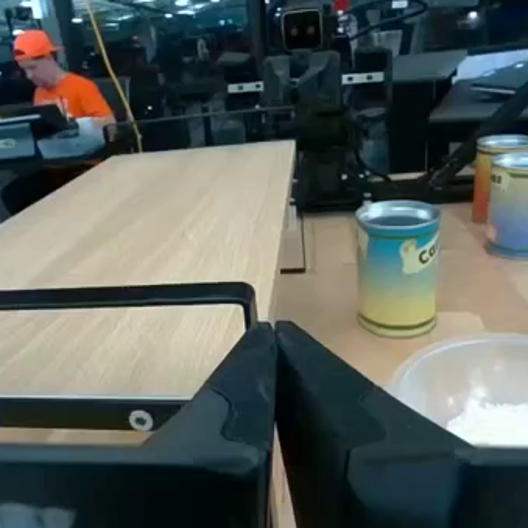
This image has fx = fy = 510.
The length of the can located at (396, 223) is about 4 inches.
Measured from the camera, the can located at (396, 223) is 16 inches away.
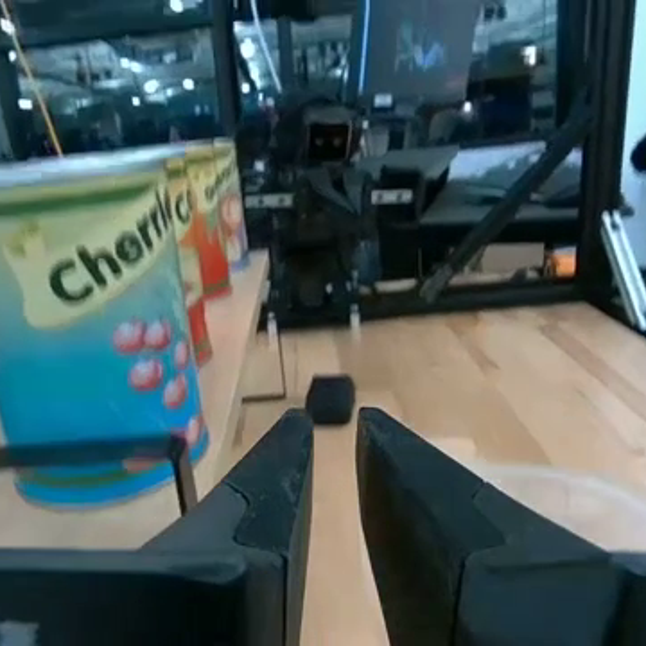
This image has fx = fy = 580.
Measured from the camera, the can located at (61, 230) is 6 inches away.
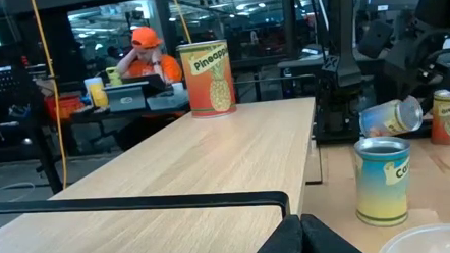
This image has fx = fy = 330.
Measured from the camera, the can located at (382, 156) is 15 inches away.
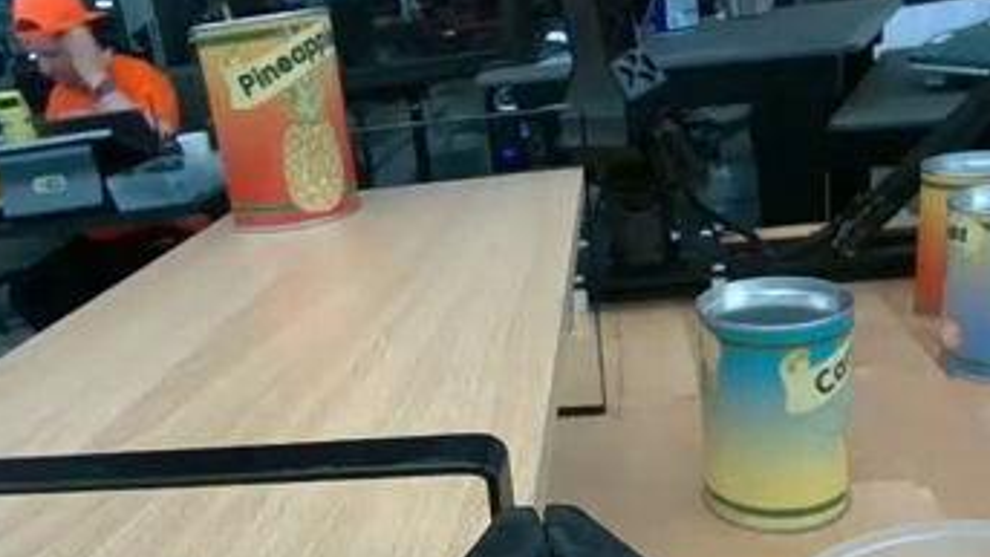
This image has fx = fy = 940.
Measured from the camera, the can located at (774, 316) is 16 inches away.
